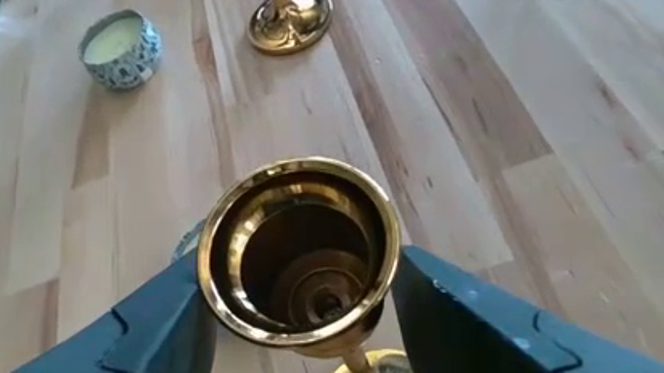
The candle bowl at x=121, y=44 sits 34.3 centimeters from the gripper's fingertips.
